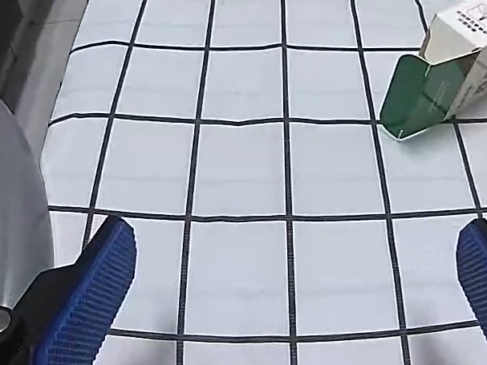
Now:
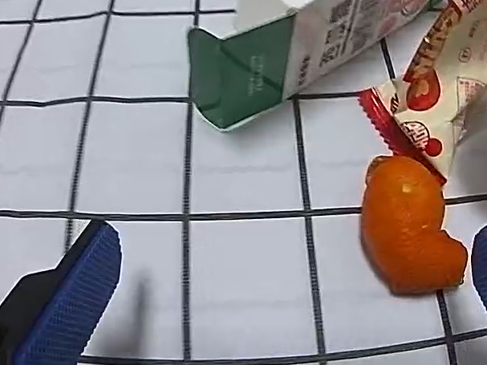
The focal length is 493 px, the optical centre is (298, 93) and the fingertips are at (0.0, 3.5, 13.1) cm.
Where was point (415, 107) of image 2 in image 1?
out of view
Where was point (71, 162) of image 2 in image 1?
[280, 174]
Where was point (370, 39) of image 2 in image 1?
out of view
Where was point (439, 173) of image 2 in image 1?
out of view
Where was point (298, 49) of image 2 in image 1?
[469, 81]
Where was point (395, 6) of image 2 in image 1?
out of view
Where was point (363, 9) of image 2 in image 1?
out of view
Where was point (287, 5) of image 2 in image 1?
[473, 45]
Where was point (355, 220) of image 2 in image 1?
out of view
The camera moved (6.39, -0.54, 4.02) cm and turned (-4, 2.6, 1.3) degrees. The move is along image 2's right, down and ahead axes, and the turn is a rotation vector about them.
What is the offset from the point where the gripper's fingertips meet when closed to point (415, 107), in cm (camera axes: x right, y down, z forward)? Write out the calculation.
Match in image 1: out of view, so can't triangulate
Estimated depth ≈ 16.4 cm
Right of the camera = (x − centre x) × depth ÷ focal length = (415 − 298) × 16.4 ÷ 493 = 3.9 cm
Down from the camera = (y − centre y) × depth ÷ focal length = (107 − 93) × 16.4 ÷ 493 = 0.5 cm
From the fingertips = (right, down, depth) − fingertips = (3.9, 0.5, 16.4) − (0.0, 3.5, 13.1) = (3.9, -3.0, 3.3) cm
Would the fingertips close on that exact spot? no
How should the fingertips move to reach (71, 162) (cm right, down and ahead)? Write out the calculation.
Match in image 1: (280, 174)
Lens distortion: too large to triangulate
Estimated depth ≈ 16.0 cm
Right of the camera ≈ -8.0 cm
Down from the camera ≈ 2.4 cm
From the fingertips = (right, down, depth) − fingertips = (-8.0, 2.4, 16.0) − (0.0, 3.5, 13.1) = (-8.0, -1.1, 2.9) cm
Would the fingertips close on that exact spot? no
